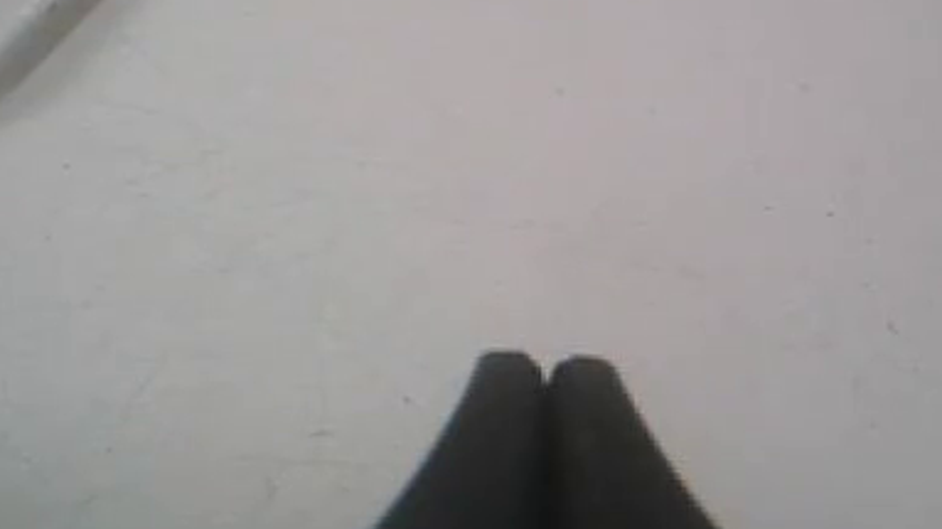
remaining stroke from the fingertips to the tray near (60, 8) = 14 in.
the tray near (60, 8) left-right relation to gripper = Left.
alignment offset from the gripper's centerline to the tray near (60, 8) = 7 in left, 2 in down.
